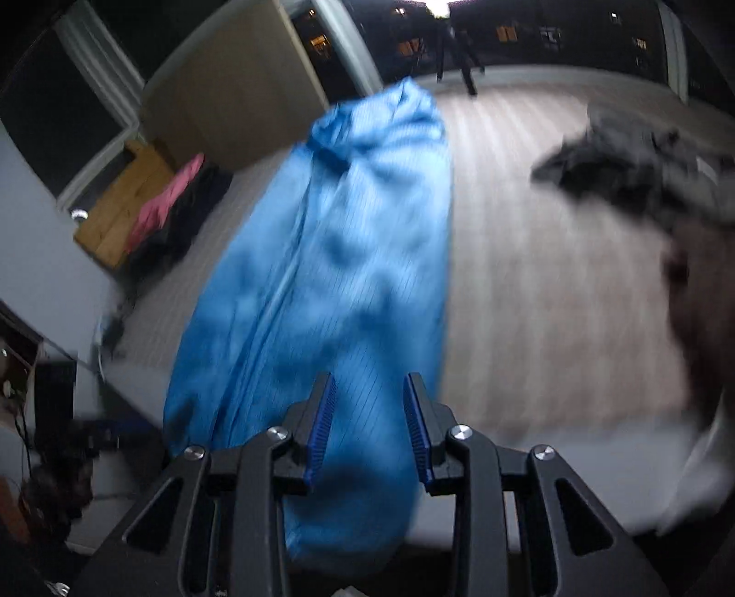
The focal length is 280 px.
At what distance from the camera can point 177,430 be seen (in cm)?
23.8

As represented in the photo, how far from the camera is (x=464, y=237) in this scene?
248 millimetres

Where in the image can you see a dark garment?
(633, 166)

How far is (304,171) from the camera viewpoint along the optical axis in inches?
16.80

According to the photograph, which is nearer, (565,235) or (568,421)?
(568,421)

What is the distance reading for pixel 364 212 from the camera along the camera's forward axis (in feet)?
0.931

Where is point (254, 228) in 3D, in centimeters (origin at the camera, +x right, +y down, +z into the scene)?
(-16.9, -12.0, 38.7)

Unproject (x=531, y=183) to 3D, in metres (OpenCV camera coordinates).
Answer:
(0.179, -0.137, 0.251)

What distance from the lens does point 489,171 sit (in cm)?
28.7

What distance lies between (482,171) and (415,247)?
0.155 metres

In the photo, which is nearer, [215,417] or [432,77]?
[215,417]

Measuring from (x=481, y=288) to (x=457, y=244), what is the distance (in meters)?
0.055

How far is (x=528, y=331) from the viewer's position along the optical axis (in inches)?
6.92

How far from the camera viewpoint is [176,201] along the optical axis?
0.478m

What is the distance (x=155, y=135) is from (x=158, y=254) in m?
0.465

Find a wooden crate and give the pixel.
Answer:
(120,215)

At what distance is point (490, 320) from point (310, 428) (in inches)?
6.31

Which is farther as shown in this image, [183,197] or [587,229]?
[183,197]

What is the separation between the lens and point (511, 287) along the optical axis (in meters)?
0.202
